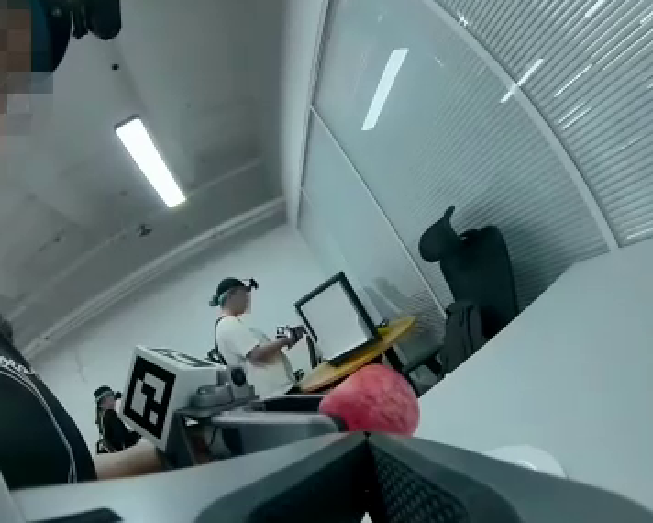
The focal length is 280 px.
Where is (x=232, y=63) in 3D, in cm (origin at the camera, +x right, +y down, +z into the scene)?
(-102.8, -205.6, 262.8)

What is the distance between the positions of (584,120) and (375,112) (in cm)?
105.3

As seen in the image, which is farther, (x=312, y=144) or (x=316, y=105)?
(x=312, y=144)

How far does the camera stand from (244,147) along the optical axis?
381.0cm

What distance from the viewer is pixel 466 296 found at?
3.701 feet

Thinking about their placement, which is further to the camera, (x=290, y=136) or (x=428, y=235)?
(x=290, y=136)

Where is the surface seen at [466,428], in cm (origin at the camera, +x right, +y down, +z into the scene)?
(21.6, 26.3, 35.2)

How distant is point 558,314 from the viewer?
48.6cm

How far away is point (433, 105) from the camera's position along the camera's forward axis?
103.6 centimetres

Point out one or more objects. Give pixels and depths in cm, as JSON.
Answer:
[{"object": "apple", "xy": [373, 404], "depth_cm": 15.9}]

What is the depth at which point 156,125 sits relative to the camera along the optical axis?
2.85m

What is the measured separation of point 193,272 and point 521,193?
4137 mm

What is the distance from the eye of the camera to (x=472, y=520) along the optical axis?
0.153 feet

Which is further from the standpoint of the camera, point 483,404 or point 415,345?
point 415,345

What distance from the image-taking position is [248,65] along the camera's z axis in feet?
8.95

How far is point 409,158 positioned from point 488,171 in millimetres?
472

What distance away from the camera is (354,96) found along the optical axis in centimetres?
150.3

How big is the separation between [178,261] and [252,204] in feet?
4.63
